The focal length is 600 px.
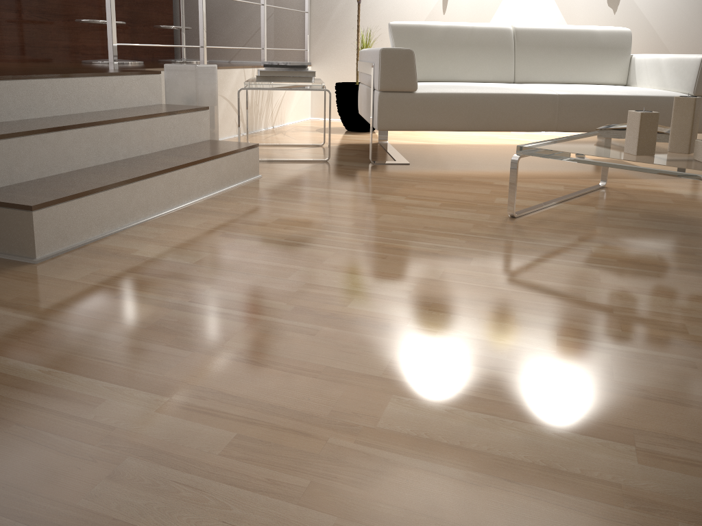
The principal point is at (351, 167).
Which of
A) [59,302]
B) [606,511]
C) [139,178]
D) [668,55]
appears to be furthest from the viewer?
[668,55]

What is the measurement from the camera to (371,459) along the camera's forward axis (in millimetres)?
825

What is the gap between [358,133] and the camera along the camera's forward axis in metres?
4.17

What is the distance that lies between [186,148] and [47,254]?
3.05 feet

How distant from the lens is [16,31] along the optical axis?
3.77m

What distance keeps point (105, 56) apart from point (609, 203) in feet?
12.2

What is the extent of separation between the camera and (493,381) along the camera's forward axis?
1028 mm

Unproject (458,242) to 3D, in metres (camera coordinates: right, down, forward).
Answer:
(0.32, 0.22, 1.79)

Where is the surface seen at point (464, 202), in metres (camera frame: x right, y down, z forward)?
(0.43, 0.13, 2.28)

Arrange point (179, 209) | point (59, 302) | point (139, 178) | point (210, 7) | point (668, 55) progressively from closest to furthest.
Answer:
point (59, 302)
point (139, 178)
point (179, 209)
point (668, 55)
point (210, 7)

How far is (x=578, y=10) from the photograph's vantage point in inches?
166

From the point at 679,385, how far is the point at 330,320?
2.12ft

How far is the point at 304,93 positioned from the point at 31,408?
4.06 m

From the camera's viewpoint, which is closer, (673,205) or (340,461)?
(340,461)

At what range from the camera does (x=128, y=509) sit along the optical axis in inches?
28.6

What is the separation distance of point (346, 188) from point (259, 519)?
1.80 metres

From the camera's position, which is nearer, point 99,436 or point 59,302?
point 99,436

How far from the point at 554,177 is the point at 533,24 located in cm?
118

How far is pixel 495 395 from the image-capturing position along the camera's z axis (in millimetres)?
986

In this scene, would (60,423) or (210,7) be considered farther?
(210,7)

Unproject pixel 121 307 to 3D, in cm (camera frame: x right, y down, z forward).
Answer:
(-49, 30, 129)

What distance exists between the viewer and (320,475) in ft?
2.60

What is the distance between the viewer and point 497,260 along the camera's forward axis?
1.64 metres
